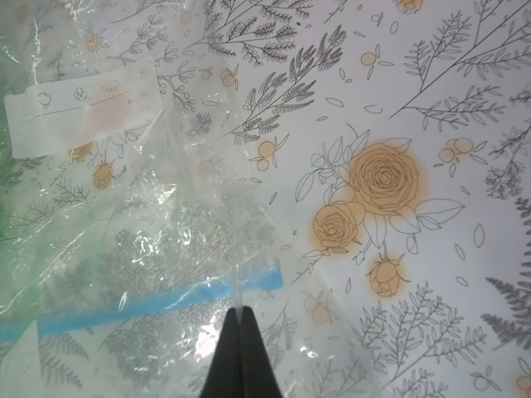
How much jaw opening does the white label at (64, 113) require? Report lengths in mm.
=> 57
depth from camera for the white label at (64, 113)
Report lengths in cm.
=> 22
